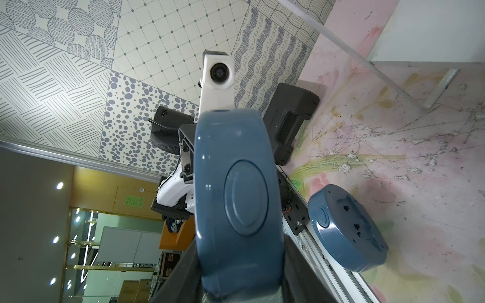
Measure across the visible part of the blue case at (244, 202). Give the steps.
Real size ≈ 3.9 cm
Edges: (195, 207), (280, 200)
Size in pixels = √((280 − 195)² + (207 − 200)²) = 85 px
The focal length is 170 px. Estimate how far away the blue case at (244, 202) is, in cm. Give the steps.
Depth = focal length × real size ÷ size in pixels = 170 × 3.9 ÷ 85 = 7.8 cm
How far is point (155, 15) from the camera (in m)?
0.506
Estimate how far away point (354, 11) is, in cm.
47.0
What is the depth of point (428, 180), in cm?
25.6
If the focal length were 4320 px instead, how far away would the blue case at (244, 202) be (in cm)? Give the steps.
Depth = focal length × real size ÷ size in pixels = 4320 × 3.9 ÷ 85 = 198.2 cm
